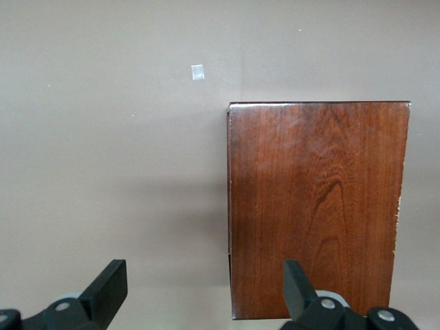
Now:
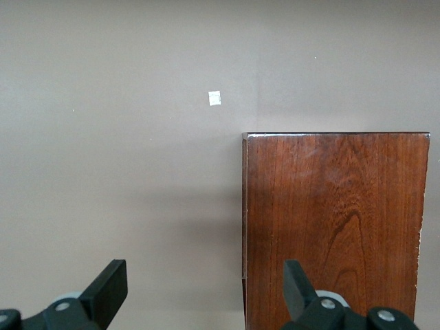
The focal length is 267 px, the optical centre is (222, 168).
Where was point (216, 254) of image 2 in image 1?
[202, 231]
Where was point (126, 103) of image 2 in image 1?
[105, 78]
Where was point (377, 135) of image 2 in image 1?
[359, 104]
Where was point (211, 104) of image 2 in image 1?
[194, 78]
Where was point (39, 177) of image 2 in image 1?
[16, 156]
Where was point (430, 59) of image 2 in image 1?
[413, 32]
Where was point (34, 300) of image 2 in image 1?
[18, 282]
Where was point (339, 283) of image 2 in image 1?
[322, 251]
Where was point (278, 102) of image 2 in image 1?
[262, 76]
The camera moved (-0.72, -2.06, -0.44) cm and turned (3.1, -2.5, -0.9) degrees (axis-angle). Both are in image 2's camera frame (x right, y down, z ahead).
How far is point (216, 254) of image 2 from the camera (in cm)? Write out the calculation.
Match in image 1: (202, 231)
Lens distortion: small
With the camera's turn undone = (202, 231) rotated by (-3.1, 2.5, 0.9) degrees = (212, 246)
Shift in y = 246 - 254 = -8 px, too small to triangulate
Estimated depth ~ 61.5 cm
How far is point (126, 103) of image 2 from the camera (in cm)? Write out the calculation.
Match in image 1: (105, 78)
Lens distortion: small
With the camera's turn undone = (105, 78) rotated by (-3.1, 2.5, 0.9) degrees = (122, 94)
Shift in y = 94 - 103 = -9 px, too small to triangulate
Estimated depth ~ 58.2 cm
